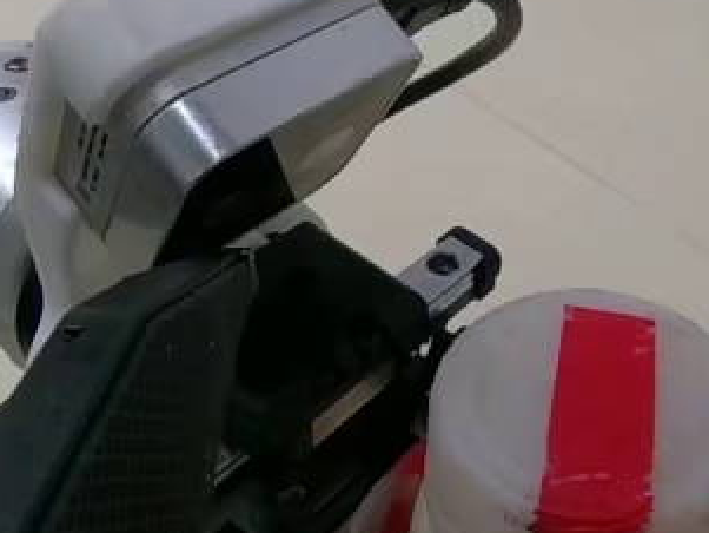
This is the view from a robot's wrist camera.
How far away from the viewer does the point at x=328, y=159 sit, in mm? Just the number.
133

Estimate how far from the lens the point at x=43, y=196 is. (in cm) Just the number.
13.3

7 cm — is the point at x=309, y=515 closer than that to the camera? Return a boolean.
false

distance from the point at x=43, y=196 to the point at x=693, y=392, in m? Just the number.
0.090

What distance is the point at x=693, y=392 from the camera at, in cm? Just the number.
10.6

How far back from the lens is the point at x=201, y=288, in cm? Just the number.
9.1

